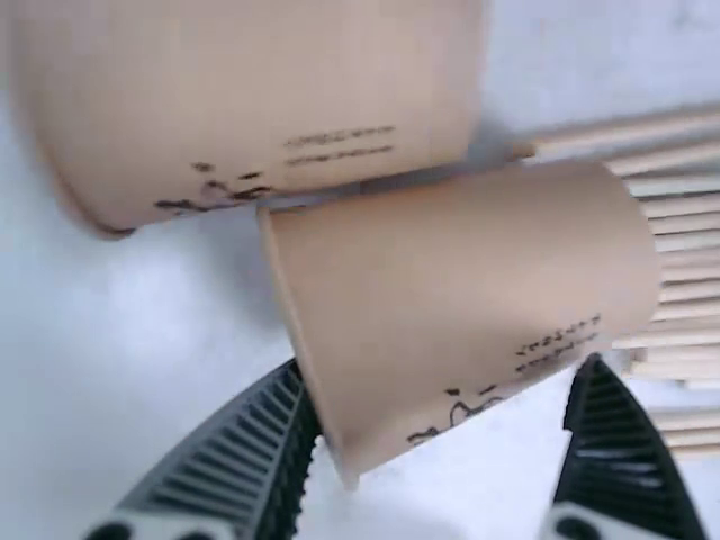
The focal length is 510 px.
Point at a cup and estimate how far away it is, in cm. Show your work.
Position in the image: (461, 303)
Edges: (295, 352), (654, 244)
Size in the image = √((654 − 295)² + (352 − 244)²) = 375 px
Real size ≈ 9.2 cm
Distance from the camera = focal length × real size ÷ size in the image = 510 × 9.2 ÷ 375 = 12.5 cm
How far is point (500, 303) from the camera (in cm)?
11.6
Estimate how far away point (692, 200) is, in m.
0.16
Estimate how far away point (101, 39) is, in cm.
9.2
